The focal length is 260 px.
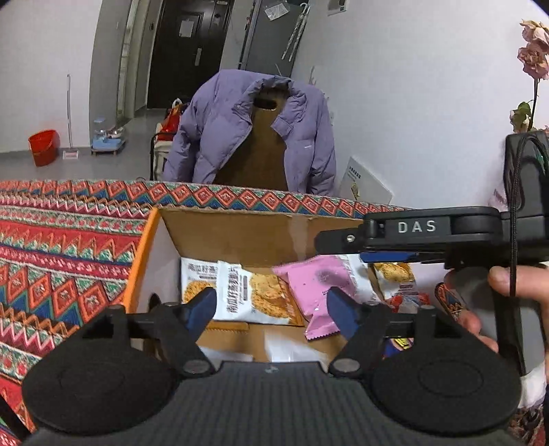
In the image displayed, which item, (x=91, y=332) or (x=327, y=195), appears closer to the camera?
(x=91, y=332)

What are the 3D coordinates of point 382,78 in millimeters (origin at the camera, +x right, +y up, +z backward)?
(562, 773, -1070)

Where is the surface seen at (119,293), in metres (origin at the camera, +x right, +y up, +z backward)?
(-0.148, -0.062, -0.210)

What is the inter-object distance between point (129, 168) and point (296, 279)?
86.27 inches

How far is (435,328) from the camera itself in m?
0.077

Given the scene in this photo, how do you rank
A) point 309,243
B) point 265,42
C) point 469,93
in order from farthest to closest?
point 265,42
point 469,93
point 309,243

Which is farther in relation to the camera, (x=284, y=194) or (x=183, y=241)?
(x=284, y=194)

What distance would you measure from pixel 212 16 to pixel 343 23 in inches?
117.02

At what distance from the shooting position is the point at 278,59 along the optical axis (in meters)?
2.275

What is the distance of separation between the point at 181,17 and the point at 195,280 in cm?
460.4

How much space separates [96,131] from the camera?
2.002 m

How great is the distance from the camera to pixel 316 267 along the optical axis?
0.257 meters

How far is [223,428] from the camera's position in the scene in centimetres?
3.8

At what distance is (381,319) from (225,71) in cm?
104.5

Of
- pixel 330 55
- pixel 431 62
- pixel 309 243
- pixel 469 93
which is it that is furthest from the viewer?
pixel 330 55

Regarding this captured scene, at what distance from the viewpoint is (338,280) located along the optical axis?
0.248 m

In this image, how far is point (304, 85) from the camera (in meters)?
0.890

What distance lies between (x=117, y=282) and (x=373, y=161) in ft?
4.035

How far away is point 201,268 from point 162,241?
0.052m

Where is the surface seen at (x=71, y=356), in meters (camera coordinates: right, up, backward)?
(-0.056, -0.036, -0.048)

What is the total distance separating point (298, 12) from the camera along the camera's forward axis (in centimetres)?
194.8

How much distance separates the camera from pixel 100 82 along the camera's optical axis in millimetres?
1803

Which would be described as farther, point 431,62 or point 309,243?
point 431,62
